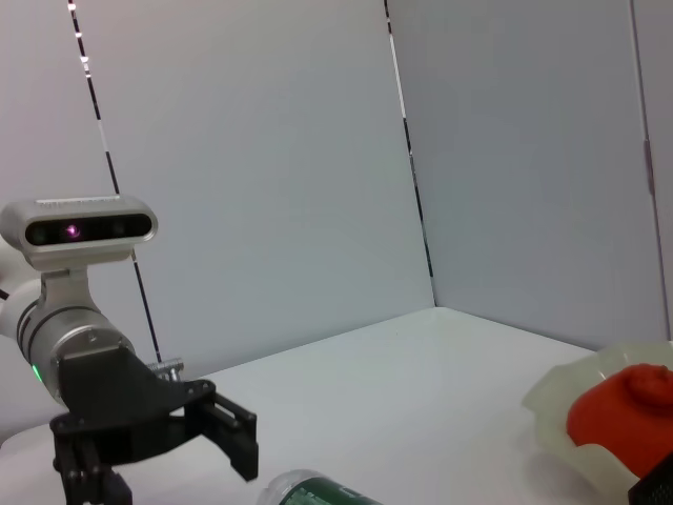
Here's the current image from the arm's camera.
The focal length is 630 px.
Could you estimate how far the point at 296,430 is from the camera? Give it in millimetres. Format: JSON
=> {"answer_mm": 619}
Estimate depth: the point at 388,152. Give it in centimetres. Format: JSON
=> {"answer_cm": 91.3}
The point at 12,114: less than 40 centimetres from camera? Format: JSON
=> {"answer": false}
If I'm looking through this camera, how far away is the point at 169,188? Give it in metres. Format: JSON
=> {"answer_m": 0.826}
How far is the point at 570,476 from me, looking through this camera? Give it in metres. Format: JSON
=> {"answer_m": 0.456}
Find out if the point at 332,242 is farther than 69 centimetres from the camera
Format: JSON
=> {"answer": true}
